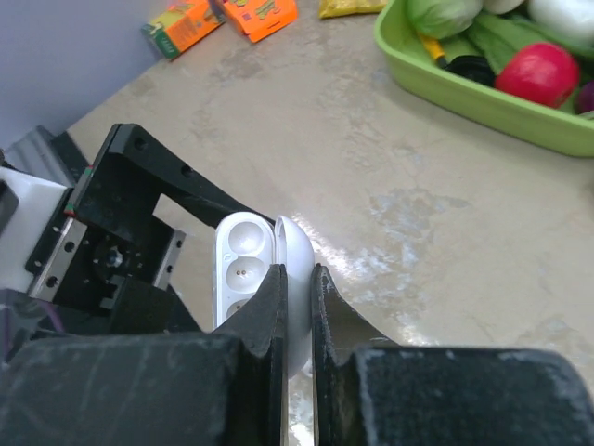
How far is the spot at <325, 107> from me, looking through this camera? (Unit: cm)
54.1
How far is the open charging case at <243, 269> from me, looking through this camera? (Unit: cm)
15.0
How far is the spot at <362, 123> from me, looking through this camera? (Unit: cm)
51.5
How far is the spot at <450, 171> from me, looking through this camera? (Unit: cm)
45.8
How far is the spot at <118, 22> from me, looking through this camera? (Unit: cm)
62.2
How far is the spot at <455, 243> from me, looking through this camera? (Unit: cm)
41.9
